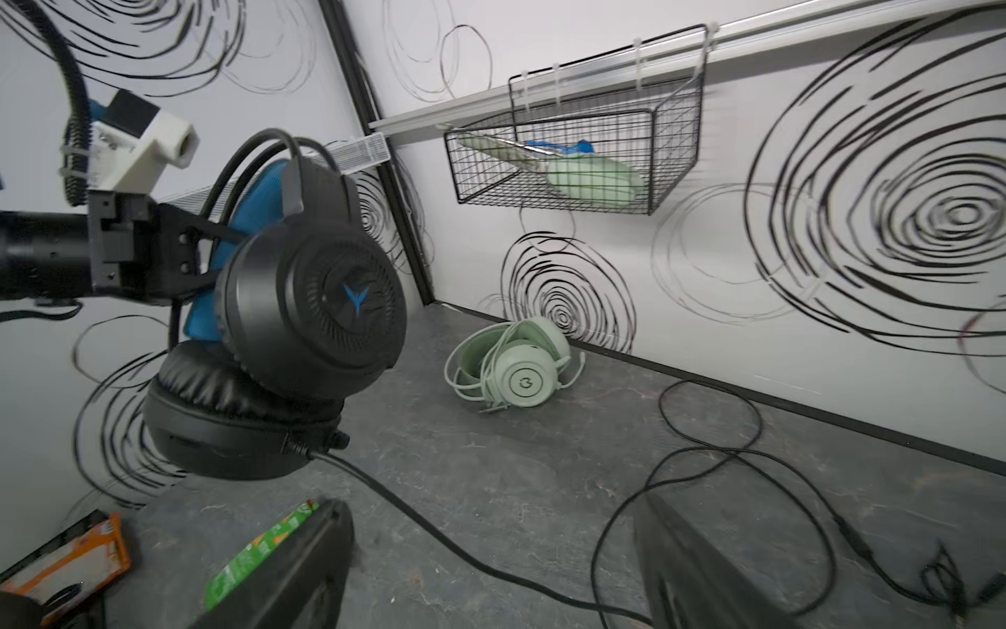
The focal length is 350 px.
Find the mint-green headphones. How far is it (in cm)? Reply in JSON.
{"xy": [515, 357], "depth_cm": 52.8}
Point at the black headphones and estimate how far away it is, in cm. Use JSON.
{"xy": [246, 396], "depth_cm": 18.7}
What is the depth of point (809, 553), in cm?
34.2
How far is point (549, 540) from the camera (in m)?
0.403
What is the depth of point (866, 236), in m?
0.380
